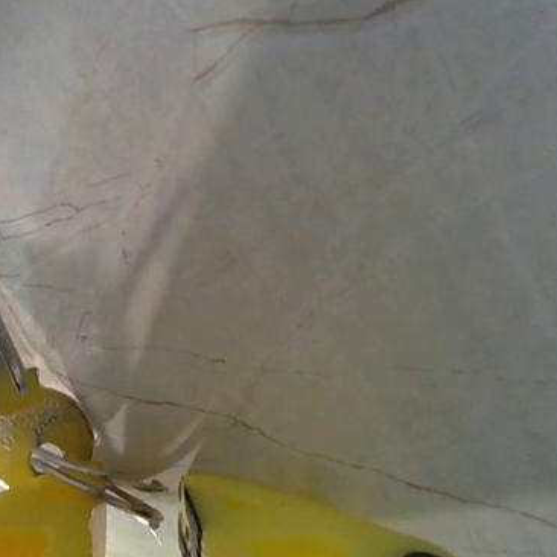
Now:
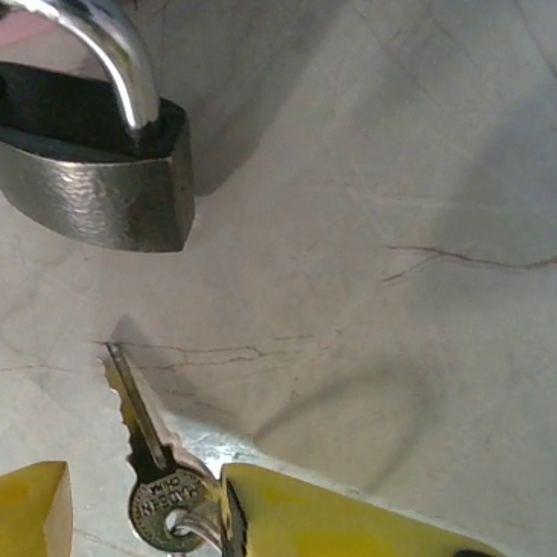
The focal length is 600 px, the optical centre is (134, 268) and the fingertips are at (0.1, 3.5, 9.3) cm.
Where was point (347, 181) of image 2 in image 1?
out of view
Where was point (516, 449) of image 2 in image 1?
[397, 272]
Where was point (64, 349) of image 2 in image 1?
out of view
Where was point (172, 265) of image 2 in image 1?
out of view
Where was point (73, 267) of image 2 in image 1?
out of view
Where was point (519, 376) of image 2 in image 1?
[384, 175]
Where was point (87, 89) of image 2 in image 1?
out of view
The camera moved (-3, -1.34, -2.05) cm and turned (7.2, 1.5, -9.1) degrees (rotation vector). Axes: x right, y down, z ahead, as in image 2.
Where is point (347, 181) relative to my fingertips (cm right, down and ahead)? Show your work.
In image 1: out of view, so can't triangulate
Depth ≈ 8.9 cm
Right of the camera = (x - centre x) · depth / focal length = (347 - 134) · 8.9 / 600 = 3.2 cm
Down from the camera = (y - centre y) · depth / focal length = (181 - 268) · 8.9 / 600 = -1.3 cm
From the fingertips = (right, down, depth) - fingertips = (3.2, -1.3, 8.9) - (0.1, 3.5, 9.3) = (3.1, -4.8, -0.4) cm
Would closing now pinch that exact spot? no
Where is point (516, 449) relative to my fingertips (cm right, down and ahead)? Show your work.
In image 1: (397, 272)
Lens distortion: small
Corrected for the turn = (397, 272) rotated by (-7.2, -1.5, 9.1) degrees = (372, 388)
Disparity in x = 372 - 516 = -144 px
Pixels from centre = 372 - 134 = 238 px
Depth = (focal length · move right - pixels from centre · move ahead) / disparity = (600 · (-3) - 238 · (-2.05)) / (-144) = (-1800 - (-487.9)) / (-144) = -1312.1 / (-144) = 9.1 cm
Right of the camera = (x - centre x) · depth / focal length = (516 - 134) · 9.1 / 600 = 5.8 cm
Down from the camera = (y - centre y) · depth / focal length = (449 - 268) · 9.1 / 600 = 2.7 cm
From the fingertips = (right, down, depth) - fingertips = (5.8, 2.7, 9.1) - (0.1, 3.5, 9.3) = (5.7, -0.8, -0.2) cm
Would closing now pinch that exact spot? no
